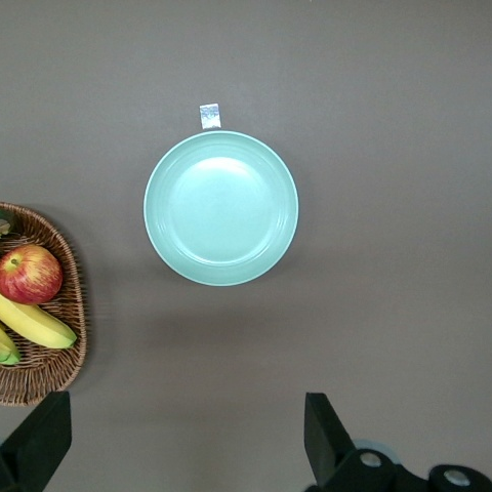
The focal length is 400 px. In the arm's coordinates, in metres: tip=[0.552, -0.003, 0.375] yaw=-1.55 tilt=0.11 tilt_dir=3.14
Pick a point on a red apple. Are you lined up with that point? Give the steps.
Red apple: pixel (28, 276)
Where the gripper would land: (207, 241)
Gap right in the image ≈ -0.217 m
Gap up in the image ≈ -0.029 m
Image right, in the arm's axes = (cos(yaw), sin(yaw)) = (cos(-1.55), sin(-1.55)) = (0.021, -1.000)
Image up, in the arm's axes = (-sin(yaw), cos(yaw)) = (1.000, 0.021)
Move = gap right × image right + gap up × image up = -0.217 × (0.021, -1.000) + (-0.029) × (1.000, 0.021) = (-0.034, 0.216) m
Goal = tip + move = (0.552, -0.003) + (-0.034, 0.216) = (0.518, 0.213) m
Length of the move = √((-0.034)² + 0.216²) = 0.219 m
Lined up (within 0.02 m)? 0.219 ≥ 0.02, so no
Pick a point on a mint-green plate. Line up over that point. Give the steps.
Mint-green plate: pixel (221, 195)
Where the gripper would land: (207, 241)
Gap right in the image ≈ 0.020 m
Gap up in the image ≈ 0.061 m
Image right, in the arm's axes = (cos(yaw), sin(yaw)) = (cos(-1.55), sin(-1.55)) = (0.021, -1.000)
Image up, in the arm's axes = (-sin(yaw), cos(yaw)) = (1.000, 0.021)
Move = gap right × image right + gap up × image up = 0.020 × (0.021, -1.000) + 0.061 × (1.000, 0.021) = (0.061, -0.019) m
Goal = tip + move = (0.552, -0.003) + (0.061, -0.019) = (0.613, -0.022) m
Length of the move = √(0.061² + (-0.019)²) = 0.064 m
Already lined up (within 0.02 m)? 0.064 ≥ 0.02, so no
